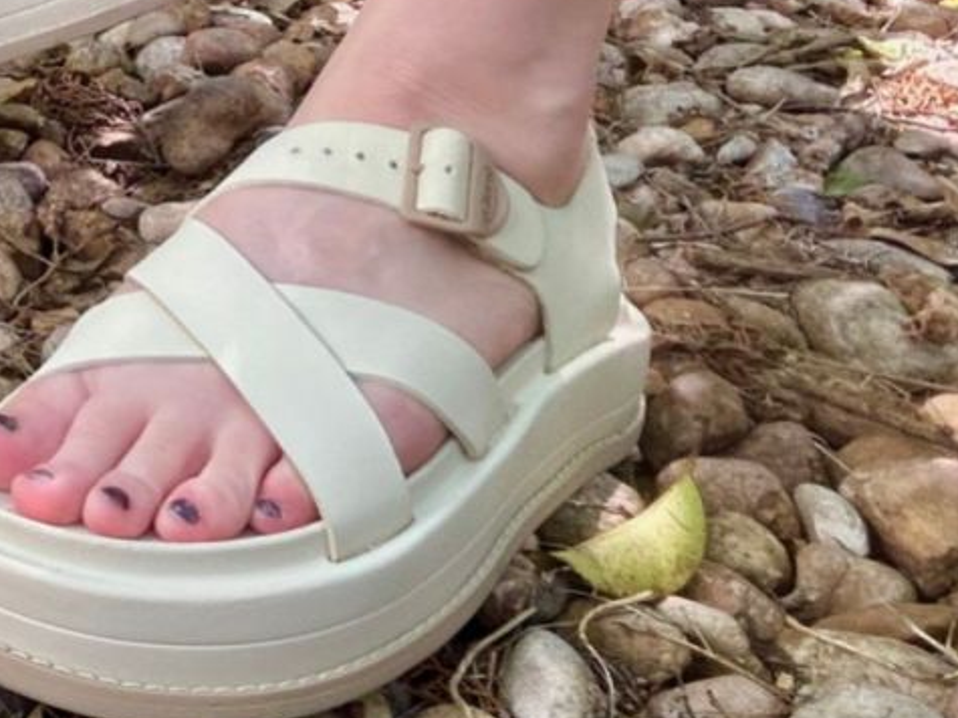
> Depth reading at the cream sandal at pixel <327, 432> in mm?
603 mm
> the sandal buckle at pixel <450, 184>, width
[mm]
27 mm
> How far into the scene is the sandal buckle at pixel <450, 184>, counting from the camera in mm?
635 mm
